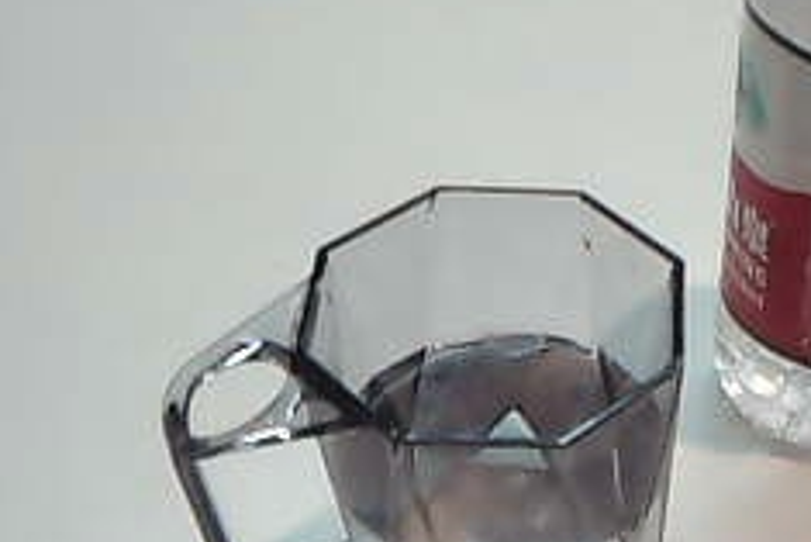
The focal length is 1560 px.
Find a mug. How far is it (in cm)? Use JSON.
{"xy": [481, 350], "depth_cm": 35.5}
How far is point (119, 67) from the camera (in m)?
0.56
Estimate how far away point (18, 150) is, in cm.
52.0
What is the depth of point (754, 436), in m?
0.43
